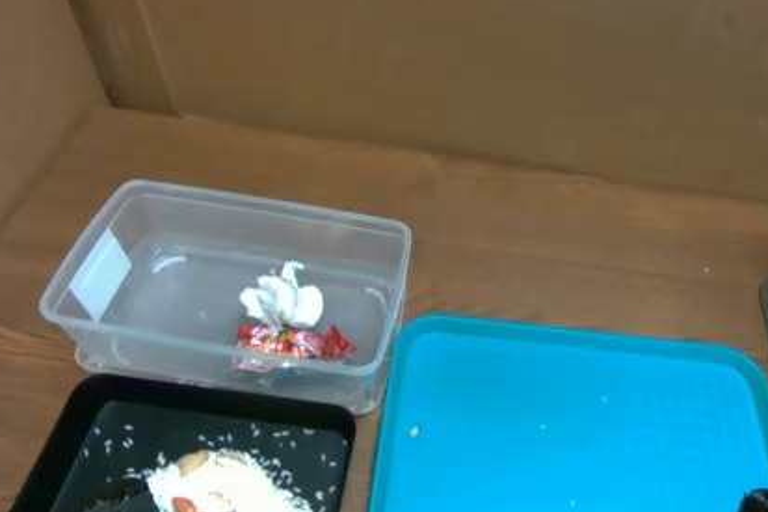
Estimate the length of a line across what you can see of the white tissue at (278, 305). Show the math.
Physical span ~ 6.5 cm
Edge pixels: (257, 318), (312, 286)
Span in the image = sqrt((312 - 257)**2 + (318 - 286)**2) = 64 px
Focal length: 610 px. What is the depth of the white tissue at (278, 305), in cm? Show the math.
Depth = focal length * physical span / span in the image = 610 * 6.5 / 64 = 62.0 cm
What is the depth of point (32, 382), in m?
0.595
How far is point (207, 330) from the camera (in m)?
0.642
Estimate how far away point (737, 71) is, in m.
0.703
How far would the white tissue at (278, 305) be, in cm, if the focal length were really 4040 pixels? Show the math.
Depth = focal length * physical span / span in the image = 4040 * 6.5 / 64 = 410.3 cm
